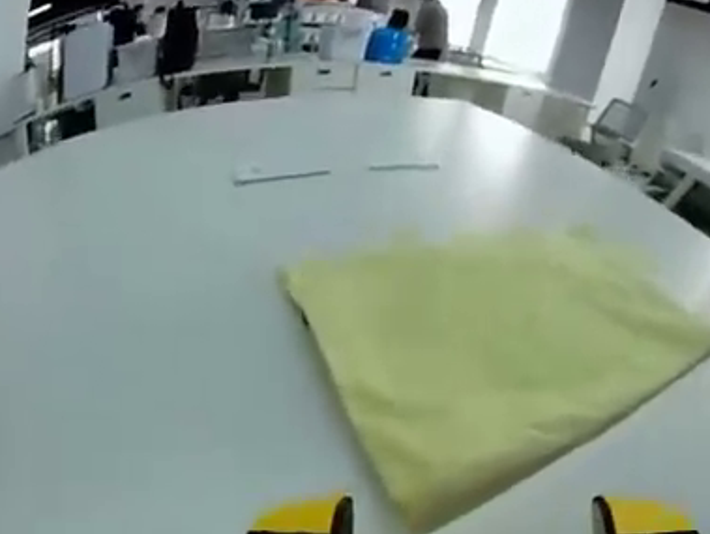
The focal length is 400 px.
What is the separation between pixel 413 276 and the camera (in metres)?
0.322

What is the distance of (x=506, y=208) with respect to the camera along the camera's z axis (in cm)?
46.9

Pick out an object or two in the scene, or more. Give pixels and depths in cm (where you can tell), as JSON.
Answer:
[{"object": "white bench", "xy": [77, 355]}, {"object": "yellow garment", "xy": [480, 360], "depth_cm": 24.7}]

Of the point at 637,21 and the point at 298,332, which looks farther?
the point at 637,21

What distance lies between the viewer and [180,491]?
0.555 feet

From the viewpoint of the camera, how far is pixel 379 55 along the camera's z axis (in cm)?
244.9

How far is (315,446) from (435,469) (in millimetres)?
65

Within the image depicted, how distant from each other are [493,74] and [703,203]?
7.186 ft

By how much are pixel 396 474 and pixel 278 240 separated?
25.0 centimetres

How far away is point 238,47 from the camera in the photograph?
3159mm

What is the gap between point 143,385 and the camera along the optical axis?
0.226 meters

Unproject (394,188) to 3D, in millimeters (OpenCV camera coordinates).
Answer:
(46, -99, 495)

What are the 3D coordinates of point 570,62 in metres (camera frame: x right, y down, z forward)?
(2.120, -2.365, 3.490)

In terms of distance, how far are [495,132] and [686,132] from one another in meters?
2.238

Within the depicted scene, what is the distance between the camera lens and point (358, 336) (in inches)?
10.25

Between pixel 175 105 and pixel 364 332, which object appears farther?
pixel 175 105

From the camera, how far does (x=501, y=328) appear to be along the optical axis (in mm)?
275

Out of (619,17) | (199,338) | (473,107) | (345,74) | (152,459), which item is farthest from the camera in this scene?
(619,17)
